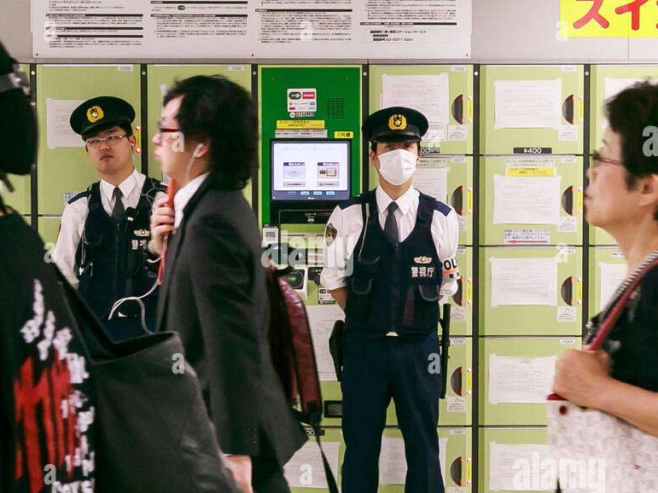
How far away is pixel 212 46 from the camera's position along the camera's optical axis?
4.27m

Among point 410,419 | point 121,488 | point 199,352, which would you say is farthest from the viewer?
point 410,419

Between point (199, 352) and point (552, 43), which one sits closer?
point (199, 352)

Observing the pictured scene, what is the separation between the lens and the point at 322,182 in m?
4.25

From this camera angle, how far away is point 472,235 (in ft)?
13.9

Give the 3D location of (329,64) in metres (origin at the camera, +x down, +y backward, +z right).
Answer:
(-0.84, -4.26, 0.00)

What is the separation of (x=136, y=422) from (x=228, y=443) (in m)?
0.85

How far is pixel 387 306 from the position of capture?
3.93 metres

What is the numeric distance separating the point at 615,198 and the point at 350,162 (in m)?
2.78

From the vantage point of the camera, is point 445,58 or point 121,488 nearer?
point 121,488

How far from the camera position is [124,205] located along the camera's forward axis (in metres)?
4.02

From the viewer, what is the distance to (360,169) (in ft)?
13.9

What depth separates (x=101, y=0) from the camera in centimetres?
425

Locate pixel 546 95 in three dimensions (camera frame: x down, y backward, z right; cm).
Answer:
(-69, -427, 100)

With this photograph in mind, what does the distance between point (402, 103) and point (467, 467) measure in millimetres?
1711

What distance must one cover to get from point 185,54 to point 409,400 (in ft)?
6.18

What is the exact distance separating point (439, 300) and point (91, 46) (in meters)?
1.98

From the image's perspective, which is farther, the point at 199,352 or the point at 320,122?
the point at 320,122

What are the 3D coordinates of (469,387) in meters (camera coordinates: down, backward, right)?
(0.65, -4.22, 0.65)

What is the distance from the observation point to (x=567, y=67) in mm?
4274

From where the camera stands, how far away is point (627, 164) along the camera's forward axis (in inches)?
59.7

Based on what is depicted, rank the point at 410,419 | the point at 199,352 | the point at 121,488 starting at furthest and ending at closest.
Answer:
the point at 410,419 > the point at 199,352 > the point at 121,488

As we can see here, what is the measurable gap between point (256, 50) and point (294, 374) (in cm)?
227
